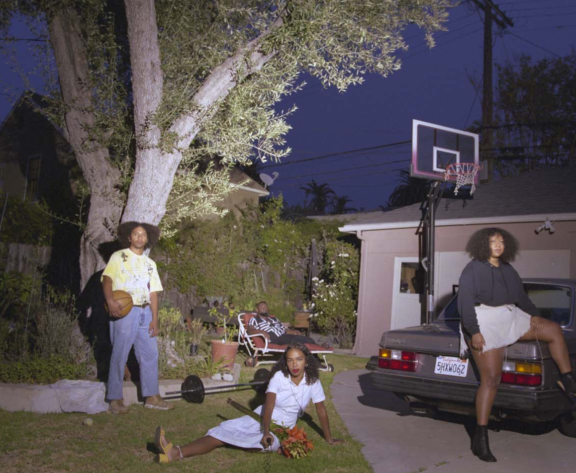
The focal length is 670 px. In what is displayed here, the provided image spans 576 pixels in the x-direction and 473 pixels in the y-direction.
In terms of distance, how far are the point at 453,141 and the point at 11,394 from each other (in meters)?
9.71

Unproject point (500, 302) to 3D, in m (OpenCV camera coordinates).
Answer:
(1.76, 0.55, 5.42)

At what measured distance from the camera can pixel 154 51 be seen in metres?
7.76

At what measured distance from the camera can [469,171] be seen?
43.5 ft

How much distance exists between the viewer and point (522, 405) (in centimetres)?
531

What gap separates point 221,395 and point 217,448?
243 cm

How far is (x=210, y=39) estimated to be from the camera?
8.66 m

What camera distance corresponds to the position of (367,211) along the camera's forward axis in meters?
33.5

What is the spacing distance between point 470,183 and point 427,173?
1.31 meters

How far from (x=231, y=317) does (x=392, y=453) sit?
5.54m

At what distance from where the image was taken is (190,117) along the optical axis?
767cm

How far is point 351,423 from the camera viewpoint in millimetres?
6673

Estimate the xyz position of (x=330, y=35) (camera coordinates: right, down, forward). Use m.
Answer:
(0.51, -2.39, 7.91)

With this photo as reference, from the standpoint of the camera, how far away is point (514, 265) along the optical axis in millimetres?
11445

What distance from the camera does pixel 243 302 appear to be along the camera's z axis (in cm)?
1381

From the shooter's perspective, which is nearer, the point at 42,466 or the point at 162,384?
the point at 42,466

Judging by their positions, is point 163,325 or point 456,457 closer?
point 456,457

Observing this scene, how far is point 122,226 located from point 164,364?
195 cm

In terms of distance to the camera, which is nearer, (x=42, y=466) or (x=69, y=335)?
(x=42, y=466)

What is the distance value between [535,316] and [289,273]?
10279mm

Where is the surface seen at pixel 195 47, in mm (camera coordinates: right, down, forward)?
(-1171, -2405, 8577)

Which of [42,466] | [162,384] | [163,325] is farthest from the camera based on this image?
[163,325]

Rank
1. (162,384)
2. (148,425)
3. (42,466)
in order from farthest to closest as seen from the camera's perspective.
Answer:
1. (162,384)
2. (148,425)
3. (42,466)
